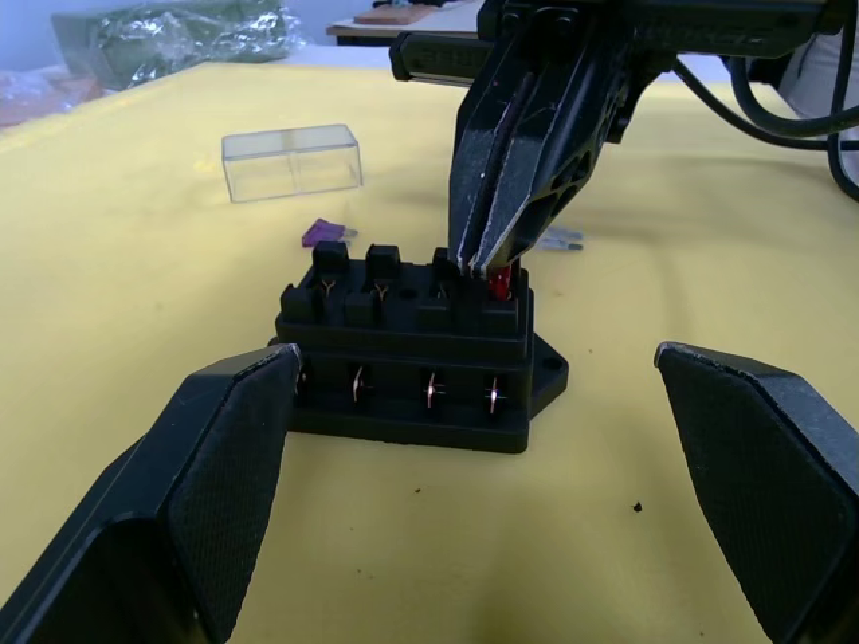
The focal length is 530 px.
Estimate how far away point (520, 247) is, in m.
0.118
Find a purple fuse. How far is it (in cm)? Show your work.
Position in the image: (324, 231)
Edges: (303, 235), (348, 228)
Apparent span = √((348 - 303)² + (235 - 228)²) = 46 px
Actual span ≈ 1.9 cm
Depth = focal length × actual span / apparent span = 530 × 1.9 / 46 = 21.9 cm
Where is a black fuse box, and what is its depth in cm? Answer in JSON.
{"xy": [419, 361], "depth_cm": 12.5}
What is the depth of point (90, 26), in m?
0.516
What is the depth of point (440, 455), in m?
0.128
